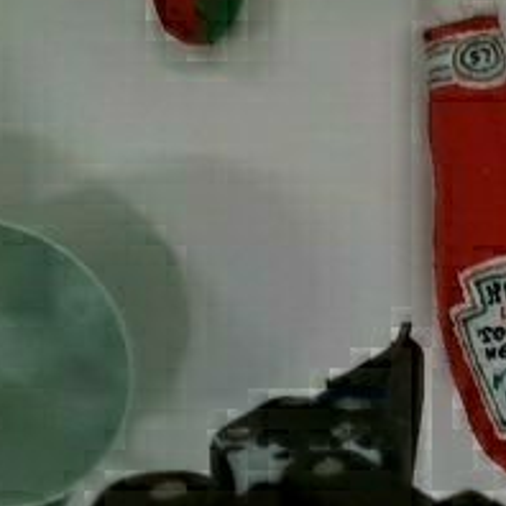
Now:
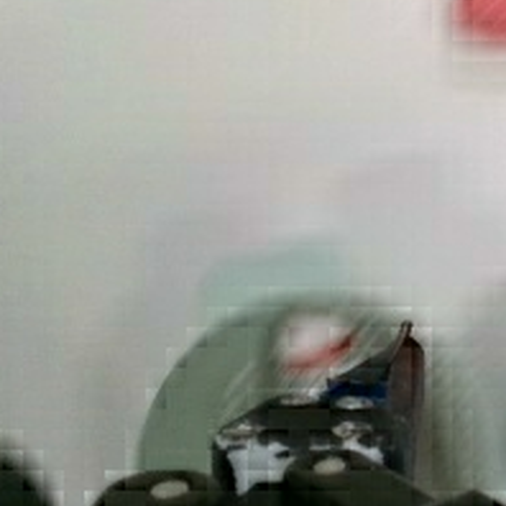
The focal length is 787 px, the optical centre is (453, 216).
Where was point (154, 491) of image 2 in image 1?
on the gripper
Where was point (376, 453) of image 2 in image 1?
on the gripper
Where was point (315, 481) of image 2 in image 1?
on the gripper
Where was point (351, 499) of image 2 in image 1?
on the gripper
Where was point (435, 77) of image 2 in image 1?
out of view
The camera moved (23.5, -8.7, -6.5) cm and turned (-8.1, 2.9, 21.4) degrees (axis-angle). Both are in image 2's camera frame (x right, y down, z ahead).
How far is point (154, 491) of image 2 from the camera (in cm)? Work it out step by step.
Same point in image 1: it moves with the camera, so can't triangulate
Estimated depth ≈ 9.6 cm
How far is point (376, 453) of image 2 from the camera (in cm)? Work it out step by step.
Same point in image 1: it moves with the camera, so can't triangulate
Estimated depth ≈ 10.9 cm
